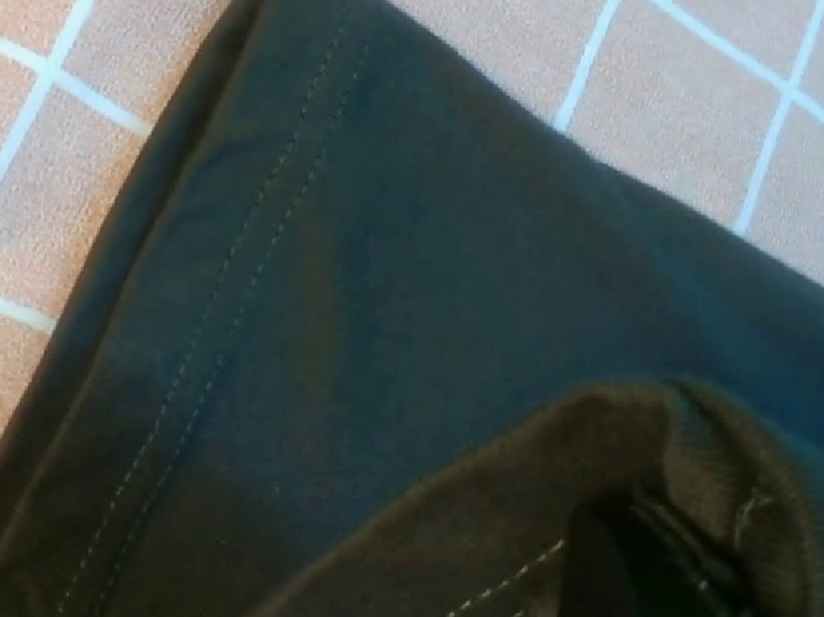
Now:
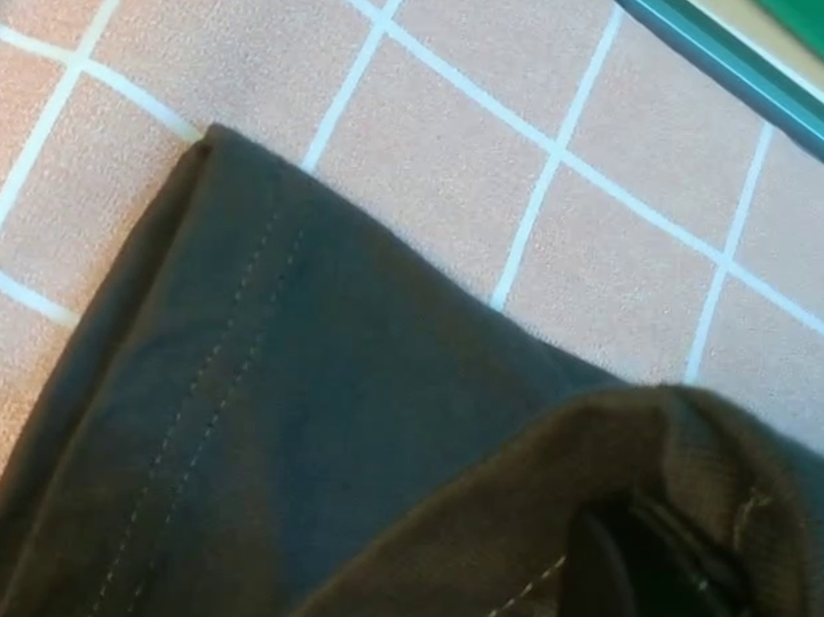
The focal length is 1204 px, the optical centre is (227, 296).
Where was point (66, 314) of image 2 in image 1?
[139, 123]
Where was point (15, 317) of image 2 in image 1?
[91, 124]
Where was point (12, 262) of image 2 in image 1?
[89, 71]
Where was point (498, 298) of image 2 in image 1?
[562, 120]
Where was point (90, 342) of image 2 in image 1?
[162, 151]
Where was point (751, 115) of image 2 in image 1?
out of view
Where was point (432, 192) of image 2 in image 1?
[497, 13]
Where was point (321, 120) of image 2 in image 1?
out of view
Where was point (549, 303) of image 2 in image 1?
[612, 126]
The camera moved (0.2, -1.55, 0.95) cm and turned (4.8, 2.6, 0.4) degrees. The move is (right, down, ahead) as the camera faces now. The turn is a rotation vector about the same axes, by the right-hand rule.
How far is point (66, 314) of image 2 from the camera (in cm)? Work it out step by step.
Same point in image 1: (139, 123)
Lens distortion: small
Without the rotation = (139, 123) rotated by (-4.8, -2.6, -0.4) degrees = (84, 225)
Shift in y = 225 − 314 = -89 px
Pixels from centre = 225 − 296 = -71 px
Depth = (focal length × move down − pixels from centre × move ahead) / shift = (1204 × (-1.55) − (-71) × 0.95) / (-89) = (-1866.2 − (-67.45)) / (-89) = -1798.75 / (-89) = 20.2 cm
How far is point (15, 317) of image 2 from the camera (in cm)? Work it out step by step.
Same point in image 1: (91, 124)
Lens distortion: small
Without the rotation = (91, 124) rotated by (-4.8, -2.6, -0.4) degrees = (36, 226)
Shift in y = 226 − 317 = -91 px
Pixels from centre = 226 − 296 = -70 px
Depth = (focal length × move down − pixels from centre × move ahead) / shift = (1204 × (-1.55) − (-70) × 0.95) / (-91) = (-1866.2 − (-66.5)) / (-91) = -1799.7 / (-91) = 19.8 cm
